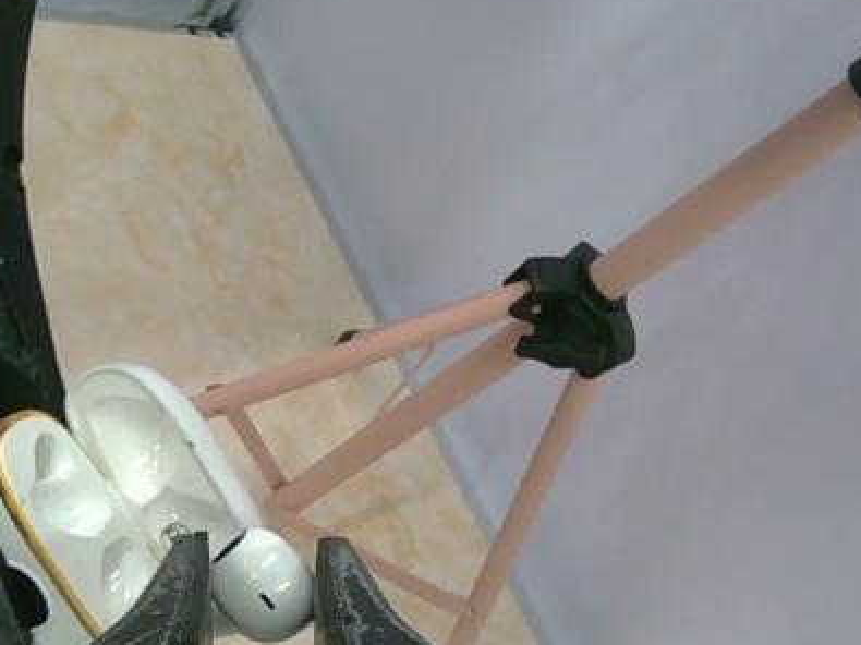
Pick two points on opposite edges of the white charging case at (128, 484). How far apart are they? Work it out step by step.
Physical size ≈ 4.2 cm
Edges: (5, 558), (213, 434)
Size in pixels = √((213 − 5)² + (558 − 434)²) = 242 px
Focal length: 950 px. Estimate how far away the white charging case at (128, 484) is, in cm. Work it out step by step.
Depth = focal length × physical size / size in pixels = 950 × 4.2 / 242 = 16.5 cm
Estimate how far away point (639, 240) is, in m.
0.374
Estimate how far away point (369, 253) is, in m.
0.789
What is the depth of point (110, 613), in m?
0.158
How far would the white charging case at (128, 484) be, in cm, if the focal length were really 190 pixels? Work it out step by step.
Depth = focal length × physical size / size in pixels = 190 × 4.2 / 242 = 3.3 cm
